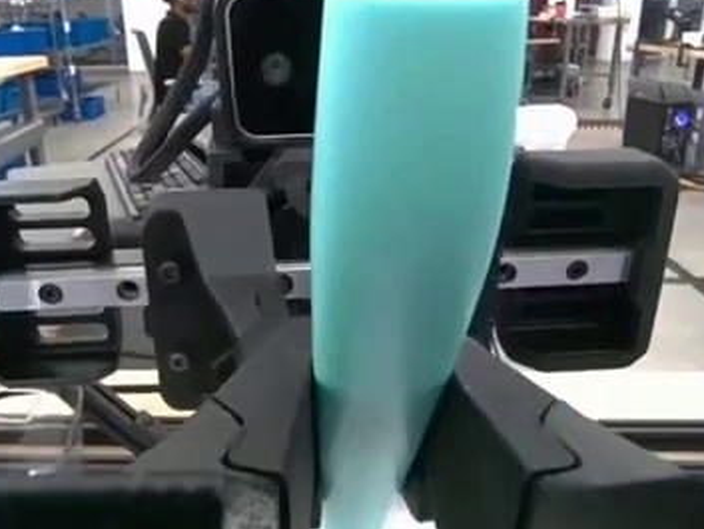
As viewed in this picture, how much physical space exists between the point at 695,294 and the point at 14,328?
3203 millimetres

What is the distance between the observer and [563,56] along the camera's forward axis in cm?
497.3

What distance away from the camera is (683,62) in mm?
4707

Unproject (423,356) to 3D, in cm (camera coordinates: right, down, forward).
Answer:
(0.9, 1.1, 8.0)

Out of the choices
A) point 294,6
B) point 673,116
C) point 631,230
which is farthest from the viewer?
point 673,116

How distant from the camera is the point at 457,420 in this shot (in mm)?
84

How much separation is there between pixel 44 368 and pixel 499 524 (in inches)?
5.76

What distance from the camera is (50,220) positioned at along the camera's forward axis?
0.554 feet

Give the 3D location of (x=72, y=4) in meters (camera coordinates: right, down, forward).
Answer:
(-2.212, -2.052, 4.863)

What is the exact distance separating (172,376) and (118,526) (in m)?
0.135

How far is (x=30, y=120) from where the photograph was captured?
10.070ft

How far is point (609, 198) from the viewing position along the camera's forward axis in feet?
0.594

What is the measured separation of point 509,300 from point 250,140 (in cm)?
8.8

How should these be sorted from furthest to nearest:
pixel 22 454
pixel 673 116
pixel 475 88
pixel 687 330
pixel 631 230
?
pixel 673 116 → pixel 687 330 → pixel 22 454 → pixel 631 230 → pixel 475 88

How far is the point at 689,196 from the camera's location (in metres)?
4.161

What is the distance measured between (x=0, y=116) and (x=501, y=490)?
14.676 feet

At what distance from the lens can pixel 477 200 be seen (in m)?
0.067

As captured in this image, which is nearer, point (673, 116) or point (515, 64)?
point (515, 64)

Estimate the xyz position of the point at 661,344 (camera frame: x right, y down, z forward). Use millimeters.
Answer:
(1166, 300, 2554)

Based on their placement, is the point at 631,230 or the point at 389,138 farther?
the point at 631,230

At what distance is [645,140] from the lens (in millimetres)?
4719

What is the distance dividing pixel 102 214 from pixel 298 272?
56mm

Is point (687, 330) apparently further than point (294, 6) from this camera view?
Yes
